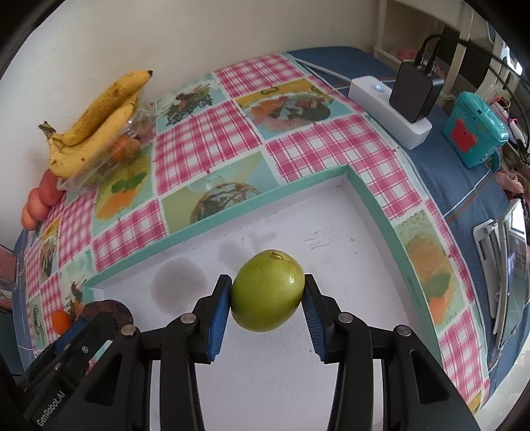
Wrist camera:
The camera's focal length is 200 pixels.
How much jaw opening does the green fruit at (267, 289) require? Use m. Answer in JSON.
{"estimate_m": 0.037}
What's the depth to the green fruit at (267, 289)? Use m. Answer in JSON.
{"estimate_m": 0.099}
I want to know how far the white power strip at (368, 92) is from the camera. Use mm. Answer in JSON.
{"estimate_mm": 186}
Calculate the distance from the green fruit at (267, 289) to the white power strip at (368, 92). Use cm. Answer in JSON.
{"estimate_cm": 25.2}
